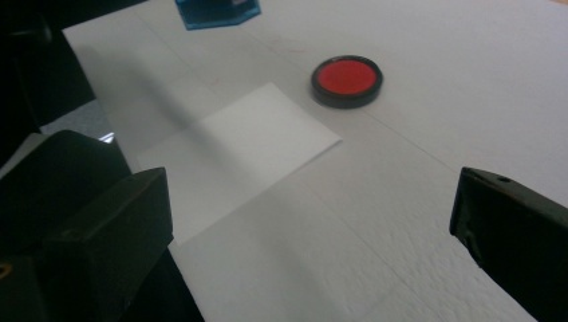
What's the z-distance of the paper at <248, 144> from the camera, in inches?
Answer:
10.2
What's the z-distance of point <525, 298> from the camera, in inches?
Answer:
2.9
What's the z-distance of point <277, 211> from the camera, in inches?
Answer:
8.4
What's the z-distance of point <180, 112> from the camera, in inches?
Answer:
11.7
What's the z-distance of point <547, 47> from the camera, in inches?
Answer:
11.7
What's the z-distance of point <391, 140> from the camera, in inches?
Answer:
9.6
